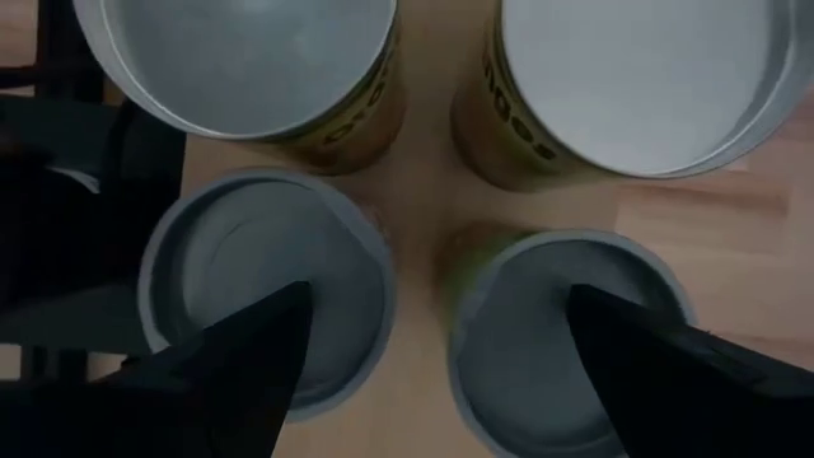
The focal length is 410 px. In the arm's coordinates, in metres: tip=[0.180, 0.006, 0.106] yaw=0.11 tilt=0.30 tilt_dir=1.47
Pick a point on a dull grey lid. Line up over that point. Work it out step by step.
Dull grey lid: at (529, 406)
Where the gripper would land: (421, 264)
Offset right in the picture ≈ 0.025 m
Offset up in the picture ≈ -0.031 m
Picture right, in the arm's axes = (cos(yaw), sin(yaw)) = (cos(0.11), sin(0.11)) = (0.994, 0.110)
Picture up, in the arm's axes = (-sin(yaw), cos(yaw)) = (-0.110, 0.994)
Move = offset right · picture right + offset up · picture up = 0.025 · (0.994, 0.110) + (-0.031) · (-0.110, 0.994) = (0.028, -0.028) m
New position = tip + move = (0.180, 0.006) + (0.028, -0.028) = (0.208, -0.022) m
Length of the move = √(0.028² + (-0.028)²) = 0.040 m
Lined up to begin with (within 0.02 m)? 0.040 ≥ 0.02, so no
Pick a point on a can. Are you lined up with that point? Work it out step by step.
Can: at (617, 88)
Where the gripper would land: (421, 264)
Offset right in the picture ≈ 0.034 m
Offset up in the picture ≈ 0.051 m
Picture right, in the arm's axes = (cos(yaw), sin(yaw)) = (cos(0.11), sin(0.11)) = (0.994, 0.110)
Picture up, in the arm's axes = (-sin(yaw), cos(yaw)) = (-0.110, 0.994)
Move = offset right · picture right + offset up · picture up = 0.034 · (0.994, 0.110) + 0.051 · (-0.110, 0.994) = (0.028, 0.054) m
New position = tip + move = (0.180, 0.006) + (0.028, 0.054) = (0.208, 0.060) m
Length of the move = √(0.028² + 0.054²) = 0.061 m
Lined up (within 0.02 m)? 0.061 ≥ 0.02, so no
